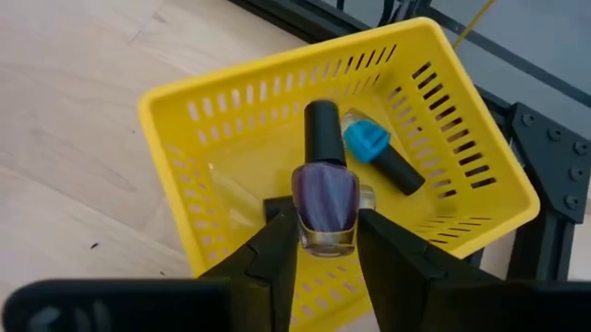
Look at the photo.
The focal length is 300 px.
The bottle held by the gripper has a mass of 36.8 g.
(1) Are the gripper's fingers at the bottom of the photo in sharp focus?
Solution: No, the dark gripper fingers look blurry.
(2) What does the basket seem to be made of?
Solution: The basket seems to be made of plastic.
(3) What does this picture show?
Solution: A black gripper holds a small dark purple bottle with a black cap above a yellow slotted basket that has a few other small items in it, with a light wood-look surface below.
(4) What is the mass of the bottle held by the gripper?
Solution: The bottle held by the gripper has a mass of 36.8 g.
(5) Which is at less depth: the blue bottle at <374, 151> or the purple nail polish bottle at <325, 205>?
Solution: purple nail polish bottle
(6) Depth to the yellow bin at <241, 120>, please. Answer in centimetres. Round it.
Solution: 16
